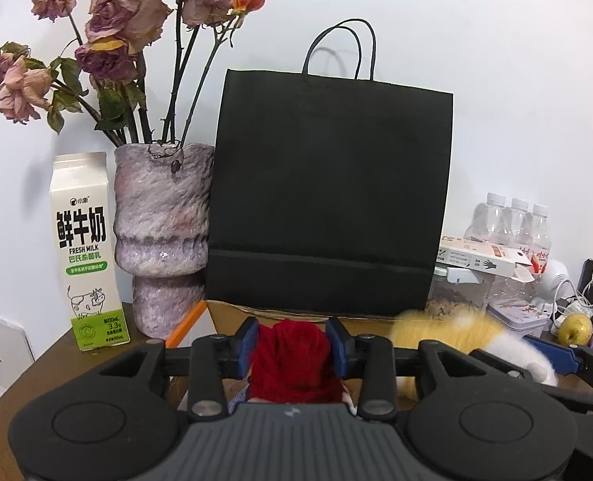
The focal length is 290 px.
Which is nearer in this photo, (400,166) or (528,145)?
(400,166)

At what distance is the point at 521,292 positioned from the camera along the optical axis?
391 millimetres

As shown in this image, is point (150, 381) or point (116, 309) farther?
point (116, 309)

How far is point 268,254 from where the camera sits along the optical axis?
1.006 feet

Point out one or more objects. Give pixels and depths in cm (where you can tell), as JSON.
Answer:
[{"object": "open cardboard box", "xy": [295, 318]}, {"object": "red rose", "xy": [291, 358], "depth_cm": 12.0}, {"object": "milk carton", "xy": [85, 253], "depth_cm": 25.7}, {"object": "black paper bag", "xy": [330, 187], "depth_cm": 29.1}]

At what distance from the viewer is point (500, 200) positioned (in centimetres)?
36.9

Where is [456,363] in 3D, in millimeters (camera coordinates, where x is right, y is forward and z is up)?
(53, 79, -40)

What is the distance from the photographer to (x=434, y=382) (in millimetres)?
66

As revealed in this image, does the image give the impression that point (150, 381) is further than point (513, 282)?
No

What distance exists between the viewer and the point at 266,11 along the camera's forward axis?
335 millimetres

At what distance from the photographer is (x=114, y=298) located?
0.947 feet

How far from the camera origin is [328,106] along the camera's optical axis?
275mm

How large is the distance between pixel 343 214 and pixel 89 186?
0.898ft

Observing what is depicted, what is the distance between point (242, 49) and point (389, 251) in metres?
0.34

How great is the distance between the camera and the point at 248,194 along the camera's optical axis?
29.4 cm

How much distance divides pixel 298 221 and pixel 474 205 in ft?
1.02

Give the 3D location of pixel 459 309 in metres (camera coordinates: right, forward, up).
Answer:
(0.216, 0.334, -0.089)

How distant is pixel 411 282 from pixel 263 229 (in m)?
0.17
